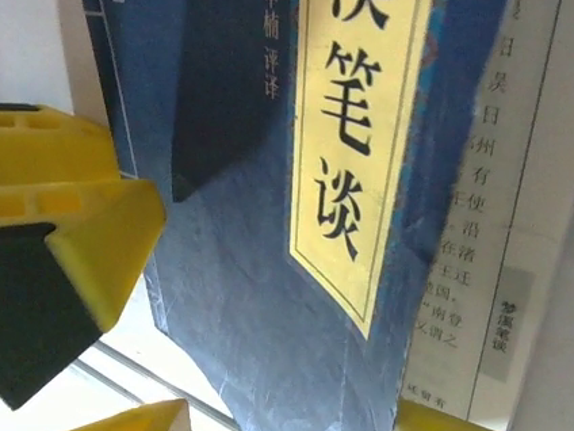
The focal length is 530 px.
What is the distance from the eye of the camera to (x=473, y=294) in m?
0.128

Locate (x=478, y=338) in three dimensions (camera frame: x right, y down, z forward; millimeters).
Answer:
(48, 31, 133)

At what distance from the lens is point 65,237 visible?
11.5 centimetres

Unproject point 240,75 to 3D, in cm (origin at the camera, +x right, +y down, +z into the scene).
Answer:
(-1.1, -3.2, 12.1)

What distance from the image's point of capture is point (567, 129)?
9.9 cm

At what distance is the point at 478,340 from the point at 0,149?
14.7 centimetres

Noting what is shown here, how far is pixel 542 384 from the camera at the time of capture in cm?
12.8

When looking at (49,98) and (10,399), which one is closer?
(10,399)

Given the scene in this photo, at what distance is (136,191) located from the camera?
141 mm

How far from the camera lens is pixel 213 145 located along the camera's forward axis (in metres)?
0.139

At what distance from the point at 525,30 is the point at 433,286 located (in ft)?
0.207

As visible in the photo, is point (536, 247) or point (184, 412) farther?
point (536, 247)

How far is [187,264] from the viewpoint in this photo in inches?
6.84

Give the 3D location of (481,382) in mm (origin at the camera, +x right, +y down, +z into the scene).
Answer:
(51, 44, 138)

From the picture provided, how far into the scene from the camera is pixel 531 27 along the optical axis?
9.5 cm

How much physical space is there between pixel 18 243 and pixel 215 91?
5.7cm

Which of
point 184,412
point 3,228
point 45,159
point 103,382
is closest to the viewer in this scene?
point 184,412

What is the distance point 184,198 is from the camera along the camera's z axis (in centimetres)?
15.8

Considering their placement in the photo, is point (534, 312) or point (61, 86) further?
point (61, 86)

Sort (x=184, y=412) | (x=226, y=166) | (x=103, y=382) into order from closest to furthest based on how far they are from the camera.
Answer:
(x=184, y=412) → (x=226, y=166) → (x=103, y=382)

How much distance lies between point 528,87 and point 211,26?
6.8 cm

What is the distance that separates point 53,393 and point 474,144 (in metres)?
0.343

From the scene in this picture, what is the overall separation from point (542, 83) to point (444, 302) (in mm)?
58
